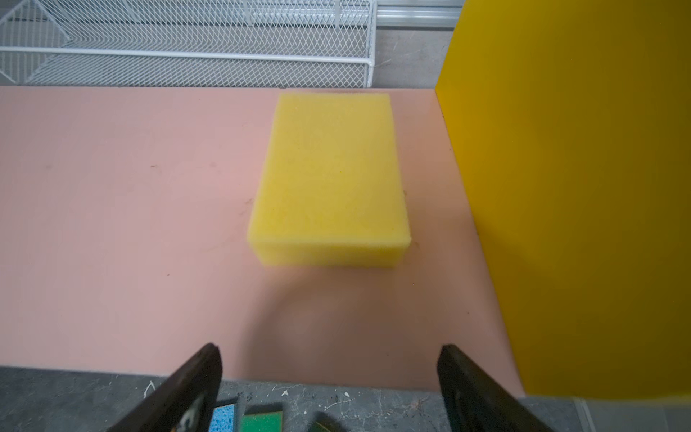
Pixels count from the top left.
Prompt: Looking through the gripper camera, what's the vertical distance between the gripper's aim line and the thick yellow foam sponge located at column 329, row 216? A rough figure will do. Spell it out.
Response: Up by forty millimetres.

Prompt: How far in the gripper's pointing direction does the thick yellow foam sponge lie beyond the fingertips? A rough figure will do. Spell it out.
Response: Thirty-three millimetres.

